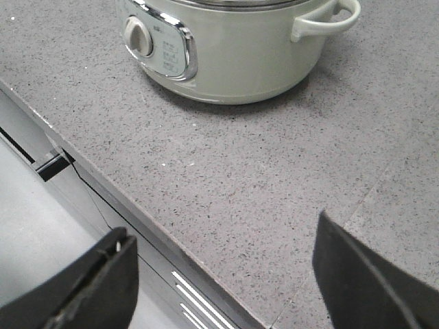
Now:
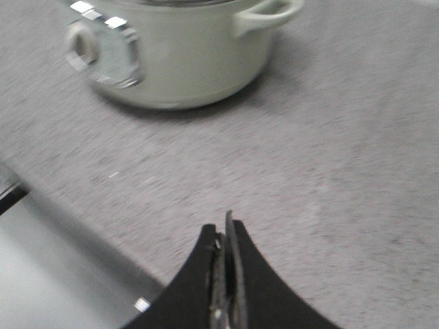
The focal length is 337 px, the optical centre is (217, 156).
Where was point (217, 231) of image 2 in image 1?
on the gripper
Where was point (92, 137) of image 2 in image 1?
[144, 125]
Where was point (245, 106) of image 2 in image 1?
[293, 105]
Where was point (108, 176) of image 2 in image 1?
[159, 165]
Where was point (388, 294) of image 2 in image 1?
hidden
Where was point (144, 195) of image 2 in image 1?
[192, 187]
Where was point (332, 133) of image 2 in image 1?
[380, 141]
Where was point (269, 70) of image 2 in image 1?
[319, 69]
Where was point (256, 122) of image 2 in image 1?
[304, 123]
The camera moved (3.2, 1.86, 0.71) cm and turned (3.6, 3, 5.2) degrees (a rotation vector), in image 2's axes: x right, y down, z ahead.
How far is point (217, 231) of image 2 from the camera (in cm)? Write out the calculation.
In image 1: it moves with the camera, so can't triangulate
Estimated depth ≈ 10.5 cm
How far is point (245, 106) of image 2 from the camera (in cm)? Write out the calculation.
In image 1: (293, 105)
Lens distortion: small
Corrected for the turn = (293, 105) rotated by (-3.6, -3, -5.2) degrees = (270, 121)
Disparity in x = 270 − 245 = 25 px
Pixels from centre = 270 − 217 = 53 px
Depth = (focal length × move right − pixels from centre × move ahead) / disparity = (337 × 3.2 − 53 × 0.71) / 25 = (1078.4 − 37.63) / 25 = 1040.77 / 25 = 41.6 cm
